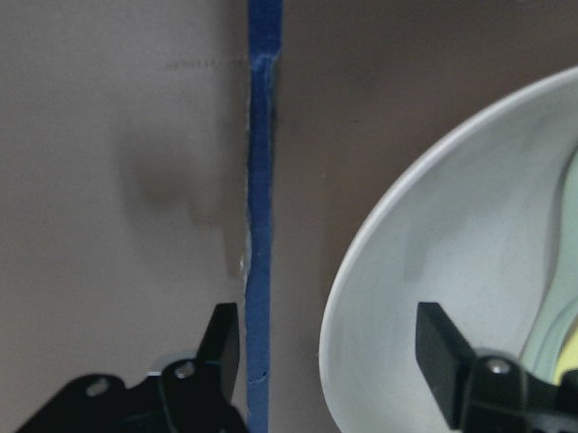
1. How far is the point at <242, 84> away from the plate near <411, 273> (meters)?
I'd say 0.098 m.
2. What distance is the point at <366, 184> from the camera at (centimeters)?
Depth: 16.0 cm.
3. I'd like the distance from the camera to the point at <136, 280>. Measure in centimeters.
It's 16.7 cm away.
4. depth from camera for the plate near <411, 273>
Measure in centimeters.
Roughly 17.5 cm.
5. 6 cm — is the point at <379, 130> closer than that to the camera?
No
